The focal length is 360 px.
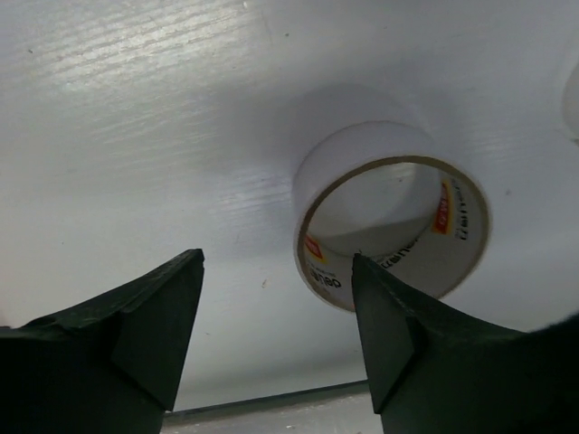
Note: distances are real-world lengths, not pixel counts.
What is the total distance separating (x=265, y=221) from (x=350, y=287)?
57 millimetres

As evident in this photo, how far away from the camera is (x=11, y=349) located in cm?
4.8

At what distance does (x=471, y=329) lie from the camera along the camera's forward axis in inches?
2.73

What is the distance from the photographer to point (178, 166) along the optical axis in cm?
17.7

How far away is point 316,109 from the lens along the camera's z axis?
164 mm

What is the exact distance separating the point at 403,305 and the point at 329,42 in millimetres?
116

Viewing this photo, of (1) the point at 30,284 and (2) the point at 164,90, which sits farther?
(1) the point at 30,284

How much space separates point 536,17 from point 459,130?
5.2 centimetres

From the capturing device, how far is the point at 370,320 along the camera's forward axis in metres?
0.111

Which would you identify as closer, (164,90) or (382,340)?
(382,340)

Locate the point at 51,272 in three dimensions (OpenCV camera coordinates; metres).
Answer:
(-0.141, 0.031, 0.207)

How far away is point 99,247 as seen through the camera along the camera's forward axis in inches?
7.85

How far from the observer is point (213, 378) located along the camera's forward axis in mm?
257

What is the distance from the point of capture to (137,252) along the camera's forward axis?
7.93 inches

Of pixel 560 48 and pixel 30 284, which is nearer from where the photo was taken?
pixel 560 48

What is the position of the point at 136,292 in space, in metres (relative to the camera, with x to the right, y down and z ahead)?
(-0.042, 0.020, 0.096)

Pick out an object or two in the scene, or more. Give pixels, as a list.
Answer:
- grey tape ring (389,217)

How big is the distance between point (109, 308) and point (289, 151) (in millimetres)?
114
